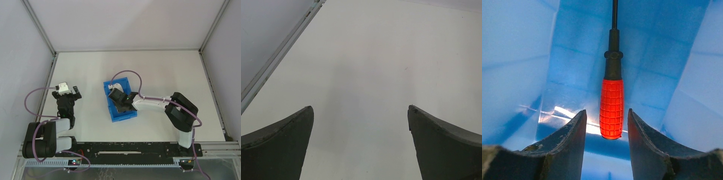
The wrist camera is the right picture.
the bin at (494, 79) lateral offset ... left 5.5 cm
